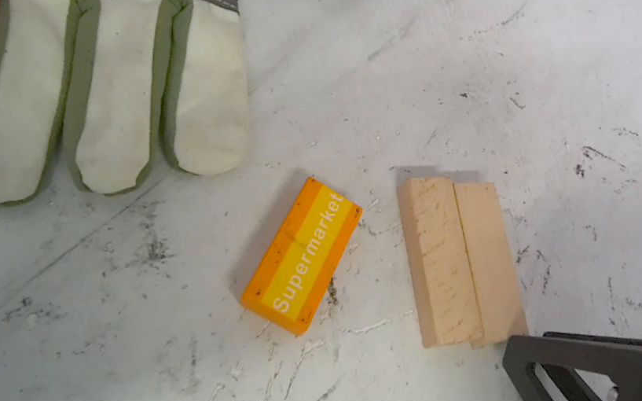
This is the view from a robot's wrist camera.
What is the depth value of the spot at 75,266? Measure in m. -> Depth: 0.222 m.
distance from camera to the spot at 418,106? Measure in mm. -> The camera is 288 mm from the spot at 418,106.
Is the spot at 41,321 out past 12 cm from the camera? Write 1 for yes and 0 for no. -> 1
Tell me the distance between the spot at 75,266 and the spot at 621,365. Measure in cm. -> 20.5 cm
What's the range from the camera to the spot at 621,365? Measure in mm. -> It's about 172 mm away.
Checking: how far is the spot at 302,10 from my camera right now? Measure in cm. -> The camera is 29.1 cm from the spot at 302,10.
